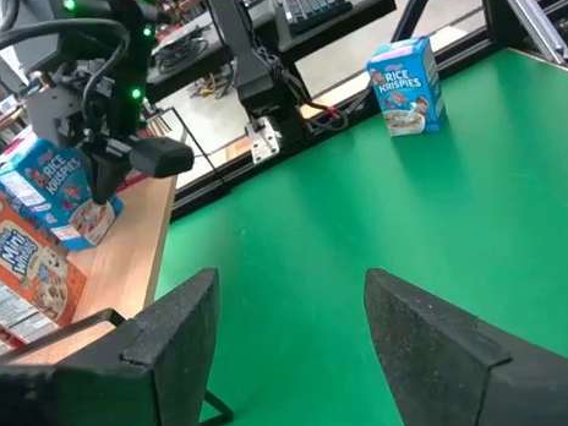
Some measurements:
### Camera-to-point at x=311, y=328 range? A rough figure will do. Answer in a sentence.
From the viewpoint of this photo, the point at x=311, y=328 is 0.42 m away.

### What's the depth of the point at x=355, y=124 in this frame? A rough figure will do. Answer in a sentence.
The distance from the camera to the point at x=355, y=124 comes out to 0.68 m.

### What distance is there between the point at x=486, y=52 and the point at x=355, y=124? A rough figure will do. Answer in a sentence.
The 3D distance between the point at x=486, y=52 and the point at x=355, y=124 comes to 0.23 m.

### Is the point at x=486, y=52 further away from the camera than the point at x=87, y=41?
yes

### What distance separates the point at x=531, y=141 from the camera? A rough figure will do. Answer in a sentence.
Seen from the camera, the point at x=531, y=141 lies at a depth of 0.47 m.

